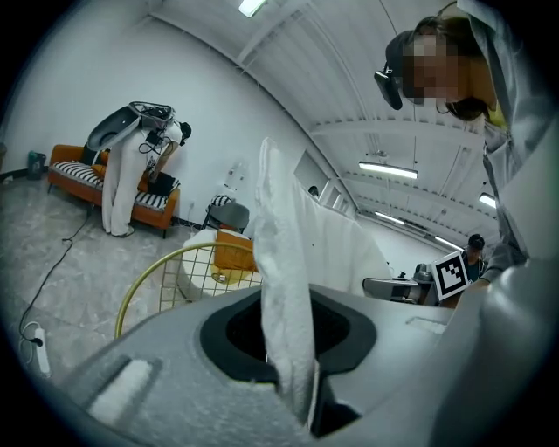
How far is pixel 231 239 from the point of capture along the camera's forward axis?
51.62 inches

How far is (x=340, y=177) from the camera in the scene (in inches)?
150.27

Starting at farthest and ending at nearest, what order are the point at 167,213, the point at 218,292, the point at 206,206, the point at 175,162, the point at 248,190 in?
the point at 248,190
the point at 206,206
the point at 175,162
the point at 167,213
the point at 218,292

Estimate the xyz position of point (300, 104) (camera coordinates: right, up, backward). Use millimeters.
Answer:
(364, 2207, -2015)

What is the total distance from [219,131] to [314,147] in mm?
2199

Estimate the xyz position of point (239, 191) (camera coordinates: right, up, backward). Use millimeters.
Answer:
(-750, 516, -2275)

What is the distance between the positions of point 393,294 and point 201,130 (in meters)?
2.428

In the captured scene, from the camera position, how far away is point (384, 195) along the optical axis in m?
3.583

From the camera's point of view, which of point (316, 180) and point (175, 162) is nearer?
point (175, 162)

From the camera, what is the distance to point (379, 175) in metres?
2.886

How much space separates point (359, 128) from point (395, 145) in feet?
2.492

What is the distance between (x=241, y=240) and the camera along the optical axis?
1.379m

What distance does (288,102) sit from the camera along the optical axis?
1.966 m

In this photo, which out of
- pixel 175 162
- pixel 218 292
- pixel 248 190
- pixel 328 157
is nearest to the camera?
pixel 218 292

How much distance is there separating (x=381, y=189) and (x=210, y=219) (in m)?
4.426

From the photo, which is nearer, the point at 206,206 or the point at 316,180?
the point at 206,206

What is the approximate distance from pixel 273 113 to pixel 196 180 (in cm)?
182.9

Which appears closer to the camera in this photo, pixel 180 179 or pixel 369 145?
pixel 180 179

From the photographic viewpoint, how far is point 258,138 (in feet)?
6.943

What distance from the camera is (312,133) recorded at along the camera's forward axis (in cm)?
247.2

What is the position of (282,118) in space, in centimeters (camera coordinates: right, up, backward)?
(1.7, 199.7, -220.2)

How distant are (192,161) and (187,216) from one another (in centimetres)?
86.7

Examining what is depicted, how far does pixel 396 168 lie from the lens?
74.50 inches
